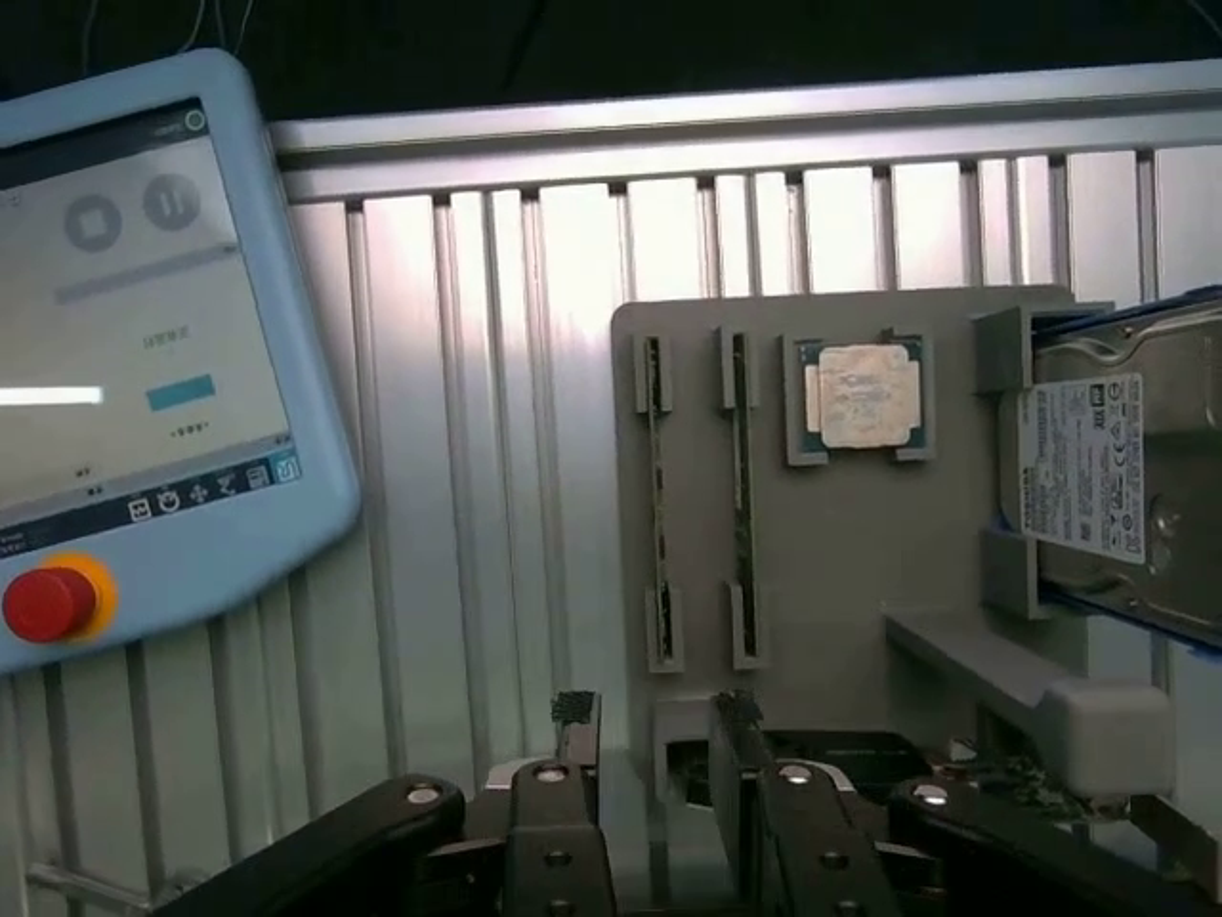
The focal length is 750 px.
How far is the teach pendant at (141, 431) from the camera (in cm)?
30.8
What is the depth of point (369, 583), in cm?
34.3
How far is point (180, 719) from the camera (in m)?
0.35
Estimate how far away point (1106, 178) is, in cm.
33.7
